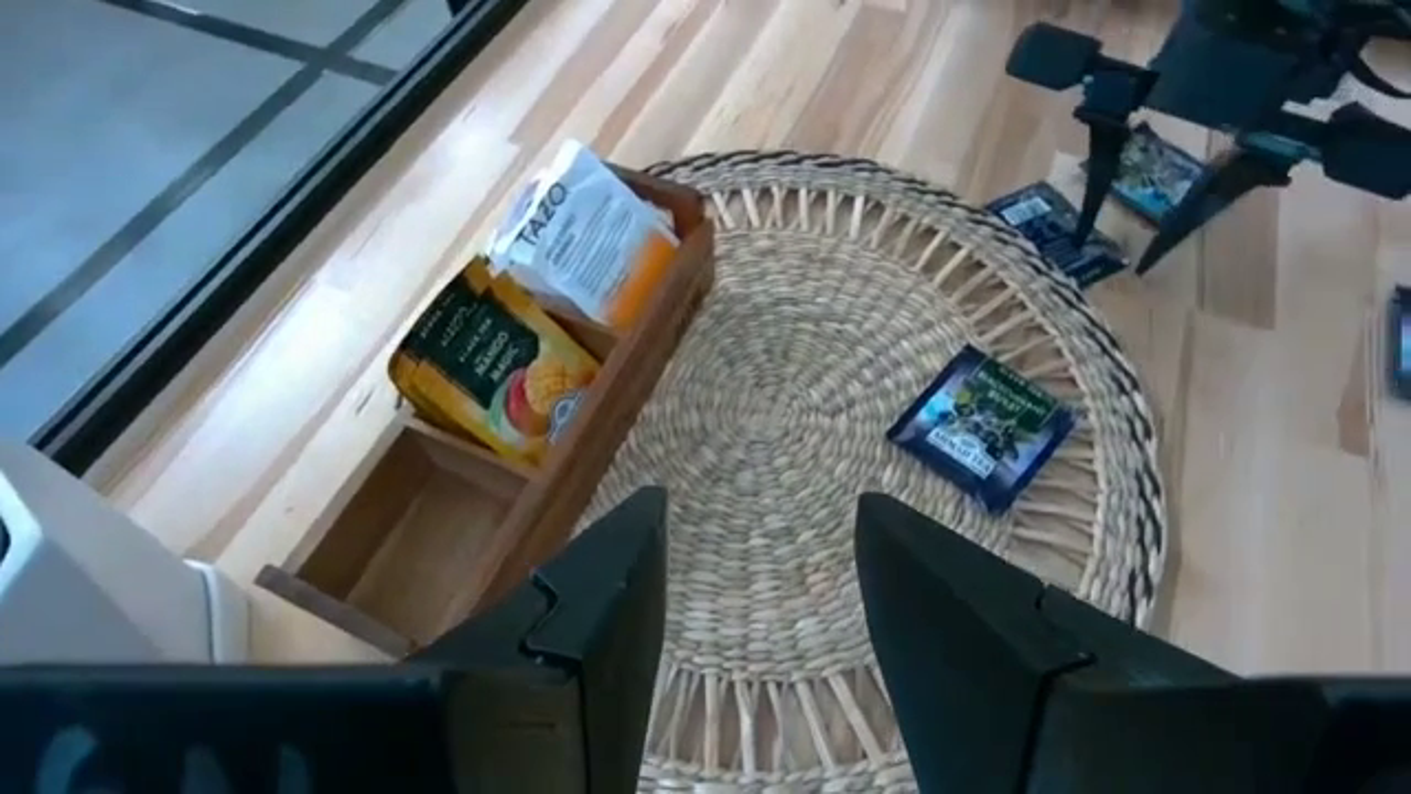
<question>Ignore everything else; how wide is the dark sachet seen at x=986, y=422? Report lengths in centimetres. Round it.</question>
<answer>Roughly 6 centimetres</answer>
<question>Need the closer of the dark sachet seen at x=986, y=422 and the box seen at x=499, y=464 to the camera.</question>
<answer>The box</answer>
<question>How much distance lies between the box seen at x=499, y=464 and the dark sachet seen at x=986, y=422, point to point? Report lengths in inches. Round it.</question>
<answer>Roughly 9 inches</answer>
